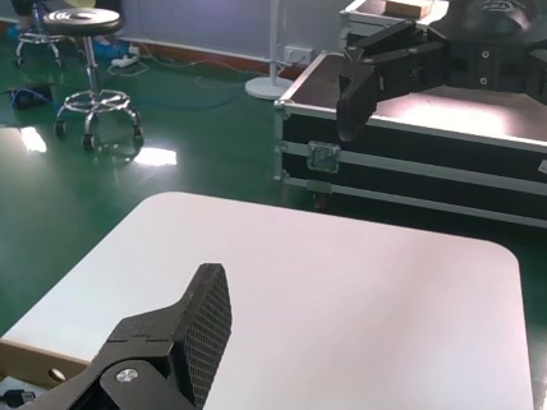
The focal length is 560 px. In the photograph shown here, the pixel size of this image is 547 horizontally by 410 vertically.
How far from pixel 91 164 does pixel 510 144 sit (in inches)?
74.07

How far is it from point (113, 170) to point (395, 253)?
6.975 feet

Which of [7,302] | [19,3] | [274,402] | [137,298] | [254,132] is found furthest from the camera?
[19,3]

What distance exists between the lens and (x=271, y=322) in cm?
66.6

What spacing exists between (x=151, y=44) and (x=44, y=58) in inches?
27.09

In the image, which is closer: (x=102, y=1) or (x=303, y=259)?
(x=303, y=259)

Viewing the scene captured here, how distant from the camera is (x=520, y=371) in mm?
573

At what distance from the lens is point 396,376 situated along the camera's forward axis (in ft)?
1.903

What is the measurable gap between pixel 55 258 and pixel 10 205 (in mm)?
458

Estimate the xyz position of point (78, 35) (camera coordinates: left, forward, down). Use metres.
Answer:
(0.840, 2.700, -0.744)

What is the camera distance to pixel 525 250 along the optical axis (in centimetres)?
202.2

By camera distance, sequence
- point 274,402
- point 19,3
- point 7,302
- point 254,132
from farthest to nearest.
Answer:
1. point 19,3
2. point 254,132
3. point 7,302
4. point 274,402

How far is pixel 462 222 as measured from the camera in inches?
82.26

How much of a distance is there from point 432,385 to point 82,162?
8.034 feet

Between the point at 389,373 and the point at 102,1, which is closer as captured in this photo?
the point at 389,373

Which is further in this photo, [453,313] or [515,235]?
[515,235]

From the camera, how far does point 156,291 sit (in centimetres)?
72.0

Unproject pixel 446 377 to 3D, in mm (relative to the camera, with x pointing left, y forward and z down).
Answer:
(-188, 574, 189)

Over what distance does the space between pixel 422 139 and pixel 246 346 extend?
137.3 cm

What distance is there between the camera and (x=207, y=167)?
2696mm

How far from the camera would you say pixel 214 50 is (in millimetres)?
3864

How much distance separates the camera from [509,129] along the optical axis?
1.774 metres

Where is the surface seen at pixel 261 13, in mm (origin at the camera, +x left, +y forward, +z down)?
(57, 3634, -1191)
